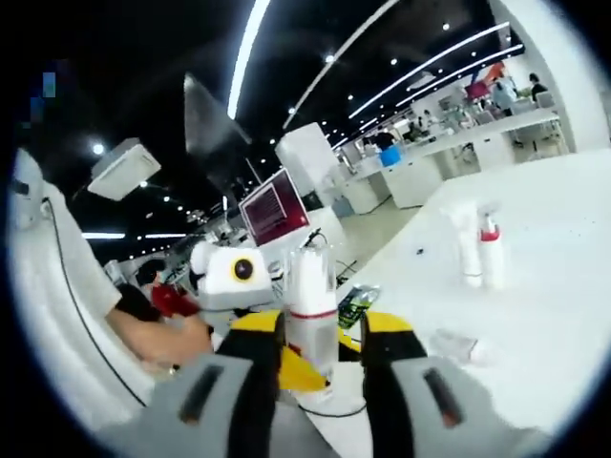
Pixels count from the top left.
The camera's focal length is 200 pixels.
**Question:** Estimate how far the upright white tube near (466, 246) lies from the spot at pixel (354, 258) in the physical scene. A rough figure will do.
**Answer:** approx. 216 centimeters

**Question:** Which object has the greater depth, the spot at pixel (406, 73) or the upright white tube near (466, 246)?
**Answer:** the spot at pixel (406, 73)

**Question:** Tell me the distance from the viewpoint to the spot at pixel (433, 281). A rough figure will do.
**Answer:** approx. 41 centimeters

